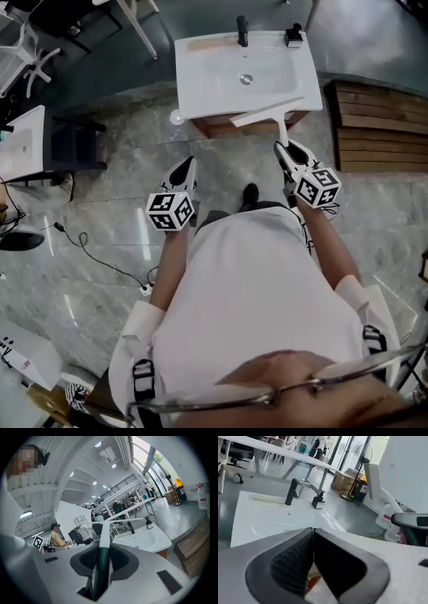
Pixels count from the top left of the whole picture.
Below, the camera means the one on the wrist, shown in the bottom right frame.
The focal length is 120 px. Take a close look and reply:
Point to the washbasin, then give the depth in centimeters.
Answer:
(253, 515), 54.0 centimeters

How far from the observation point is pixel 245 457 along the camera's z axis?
1334mm

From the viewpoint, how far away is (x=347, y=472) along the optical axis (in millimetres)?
3423

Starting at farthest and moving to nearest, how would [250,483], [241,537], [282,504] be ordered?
[250,483] > [282,504] > [241,537]

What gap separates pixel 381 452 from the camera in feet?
9.68

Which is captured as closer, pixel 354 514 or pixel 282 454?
pixel 282 454

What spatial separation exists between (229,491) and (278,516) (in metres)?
1.13

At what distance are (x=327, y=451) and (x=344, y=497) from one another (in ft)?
10.04

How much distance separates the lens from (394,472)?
100.10 inches

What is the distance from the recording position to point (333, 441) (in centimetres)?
447.2

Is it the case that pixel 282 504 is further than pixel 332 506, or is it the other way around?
pixel 332 506

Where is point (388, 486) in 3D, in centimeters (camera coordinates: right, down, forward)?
(161.4, -72.1, 271.5)

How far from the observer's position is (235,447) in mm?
1314

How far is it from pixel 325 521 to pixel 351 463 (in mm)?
3741

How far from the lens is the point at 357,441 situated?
3.57m

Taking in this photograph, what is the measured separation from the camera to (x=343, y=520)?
2.10 m

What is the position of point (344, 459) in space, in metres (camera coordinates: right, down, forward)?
(0.879, -2.222, 4.078)

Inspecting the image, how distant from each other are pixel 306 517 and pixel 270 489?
1.32m
